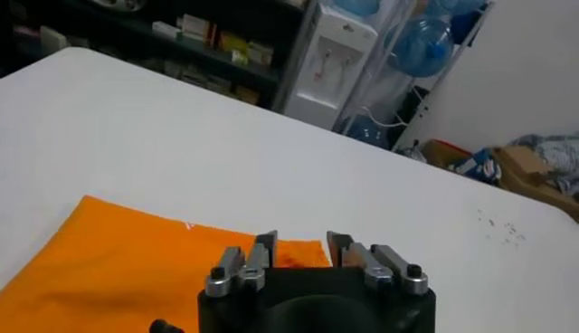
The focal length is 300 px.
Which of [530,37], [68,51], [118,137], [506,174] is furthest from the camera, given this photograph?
[506,174]

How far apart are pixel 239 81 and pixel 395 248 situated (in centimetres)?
165.1

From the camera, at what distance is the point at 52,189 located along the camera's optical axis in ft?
1.021

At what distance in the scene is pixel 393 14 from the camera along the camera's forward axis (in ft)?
5.397

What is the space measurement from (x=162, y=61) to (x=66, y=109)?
1.561 meters

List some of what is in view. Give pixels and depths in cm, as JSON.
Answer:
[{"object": "orange cloth", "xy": [118, 271], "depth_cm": 26.6}]

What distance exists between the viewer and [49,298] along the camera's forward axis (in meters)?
0.234

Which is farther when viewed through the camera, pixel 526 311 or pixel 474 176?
pixel 474 176

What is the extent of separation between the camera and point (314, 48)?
1444 mm

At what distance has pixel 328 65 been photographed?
1509 millimetres

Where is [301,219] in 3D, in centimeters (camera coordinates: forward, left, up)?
(41.1, -1.6, -6.6)

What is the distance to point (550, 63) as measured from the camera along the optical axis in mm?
1805

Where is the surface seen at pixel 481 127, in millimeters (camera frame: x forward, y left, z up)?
(2075, -1345, 310)

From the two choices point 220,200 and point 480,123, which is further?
point 480,123

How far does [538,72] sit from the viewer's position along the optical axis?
184.0 cm

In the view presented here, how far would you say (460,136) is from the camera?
2124 millimetres

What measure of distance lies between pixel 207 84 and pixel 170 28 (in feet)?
1.187

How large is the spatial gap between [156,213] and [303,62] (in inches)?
51.87
